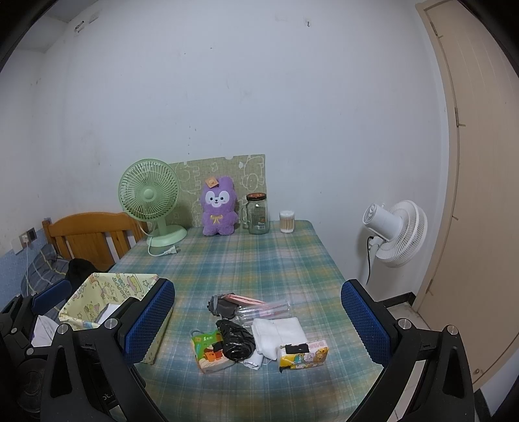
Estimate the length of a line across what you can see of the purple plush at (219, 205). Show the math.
Real size ≈ 12.4 cm
Edge pixels: (202, 207), (235, 205)
Size in pixels = √((235 - 202)² + (207 - 205)²) = 33 px
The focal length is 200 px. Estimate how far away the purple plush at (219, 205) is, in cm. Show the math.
Distance = focal length × real size / size in pixels = 200 × 12.4 / 33 = 75.2 cm
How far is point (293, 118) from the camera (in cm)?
68.7
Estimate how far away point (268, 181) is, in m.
0.778
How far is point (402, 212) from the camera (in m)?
0.659
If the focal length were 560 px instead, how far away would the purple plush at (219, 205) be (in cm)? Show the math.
Distance = focal length × real size / size in pixels = 560 × 12.4 / 33 = 210.4 cm
